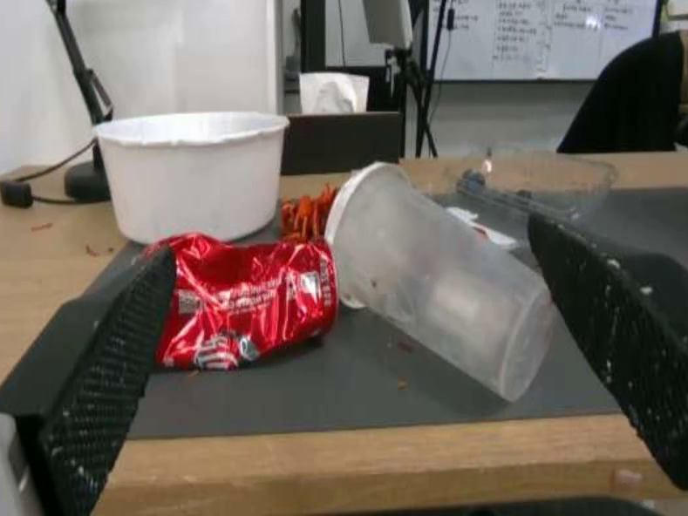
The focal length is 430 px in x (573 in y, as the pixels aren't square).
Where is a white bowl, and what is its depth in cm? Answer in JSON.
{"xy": [187, 173], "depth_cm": 41.3}
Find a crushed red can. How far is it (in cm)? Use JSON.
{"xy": [245, 301], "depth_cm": 27.8}
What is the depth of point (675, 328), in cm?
7.0
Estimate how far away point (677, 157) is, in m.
0.816
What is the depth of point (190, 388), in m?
0.254
